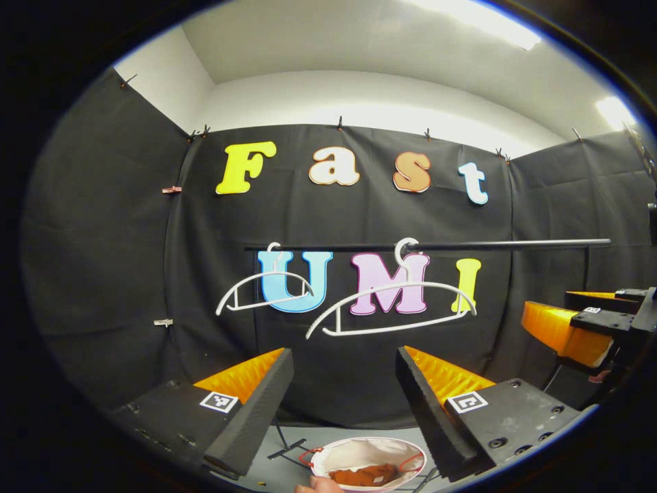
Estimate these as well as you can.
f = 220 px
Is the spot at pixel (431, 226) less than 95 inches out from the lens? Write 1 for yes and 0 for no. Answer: 1
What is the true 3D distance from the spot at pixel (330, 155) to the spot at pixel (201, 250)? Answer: about 33.0 inches
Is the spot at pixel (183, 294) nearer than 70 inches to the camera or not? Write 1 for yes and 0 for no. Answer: 1
